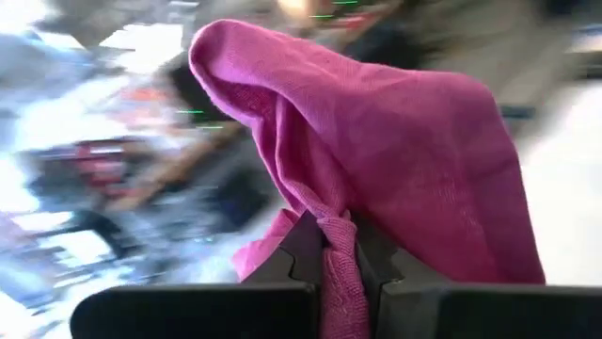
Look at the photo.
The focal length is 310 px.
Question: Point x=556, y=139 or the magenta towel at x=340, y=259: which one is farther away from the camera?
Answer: Point x=556, y=139

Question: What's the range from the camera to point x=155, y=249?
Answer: ~3.125 m

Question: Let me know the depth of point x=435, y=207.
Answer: ~0.097 m

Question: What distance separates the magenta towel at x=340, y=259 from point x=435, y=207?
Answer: ~0.039 m

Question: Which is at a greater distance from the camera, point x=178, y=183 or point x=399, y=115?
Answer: Point x=178, y=183

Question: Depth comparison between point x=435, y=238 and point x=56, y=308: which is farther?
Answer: Point x=56, y=308

